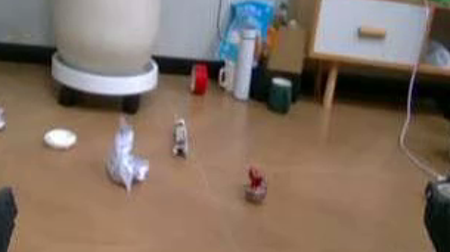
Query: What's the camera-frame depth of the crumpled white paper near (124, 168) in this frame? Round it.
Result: 119 centimeters
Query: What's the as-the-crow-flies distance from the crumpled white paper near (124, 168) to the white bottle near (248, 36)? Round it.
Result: 89 centimeters
